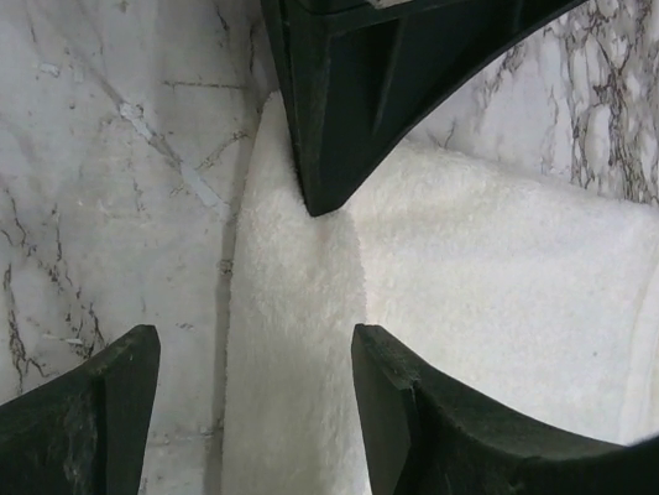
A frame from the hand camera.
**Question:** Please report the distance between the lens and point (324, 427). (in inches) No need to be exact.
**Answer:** ~7 in.

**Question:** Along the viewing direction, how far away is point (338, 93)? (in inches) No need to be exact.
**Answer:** ~6 in.

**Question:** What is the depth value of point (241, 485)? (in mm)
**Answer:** ~181 mm.

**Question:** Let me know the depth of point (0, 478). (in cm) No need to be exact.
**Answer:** ~6 cm.

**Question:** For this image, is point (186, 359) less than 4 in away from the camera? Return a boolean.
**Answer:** False

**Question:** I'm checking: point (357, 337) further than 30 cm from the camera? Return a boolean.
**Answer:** False

